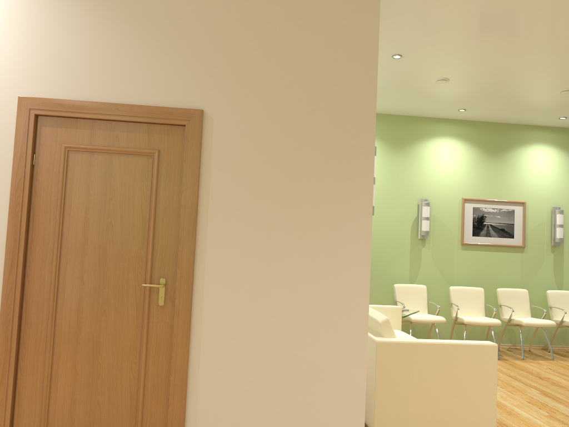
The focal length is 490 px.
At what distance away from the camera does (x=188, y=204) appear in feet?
9.27

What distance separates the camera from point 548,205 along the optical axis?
7.45m

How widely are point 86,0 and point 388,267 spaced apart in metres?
5.43

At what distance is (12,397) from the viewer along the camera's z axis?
8.81 feet

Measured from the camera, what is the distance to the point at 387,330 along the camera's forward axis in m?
3.47

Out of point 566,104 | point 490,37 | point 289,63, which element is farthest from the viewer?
point 566,104

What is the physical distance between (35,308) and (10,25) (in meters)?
1.60

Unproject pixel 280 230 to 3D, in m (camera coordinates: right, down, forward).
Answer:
(-0.02, 0.10, 2.89)

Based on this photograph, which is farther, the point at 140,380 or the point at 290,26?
the point at 290,26

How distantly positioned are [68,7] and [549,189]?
23.1ft

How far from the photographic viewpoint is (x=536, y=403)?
15.0 feet

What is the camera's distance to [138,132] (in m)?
2.85

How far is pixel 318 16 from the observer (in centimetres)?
299

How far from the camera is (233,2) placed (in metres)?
2.94

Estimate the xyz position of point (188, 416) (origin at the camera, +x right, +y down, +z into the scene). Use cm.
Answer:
(-54, 114, 278)

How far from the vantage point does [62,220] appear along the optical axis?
2772 mm

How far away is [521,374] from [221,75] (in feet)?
16.2

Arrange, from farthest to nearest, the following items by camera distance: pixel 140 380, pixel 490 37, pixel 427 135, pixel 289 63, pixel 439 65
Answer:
pixel 427 135 > pixel 439 65 > pixel 490 37 > pixel 289 63 > pixel 140 380

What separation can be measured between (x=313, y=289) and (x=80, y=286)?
4.33 ft

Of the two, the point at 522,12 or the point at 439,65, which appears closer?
the point at 522,12

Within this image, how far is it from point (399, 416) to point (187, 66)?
104 inches

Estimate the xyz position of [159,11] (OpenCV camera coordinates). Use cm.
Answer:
(-73, -118, 289)
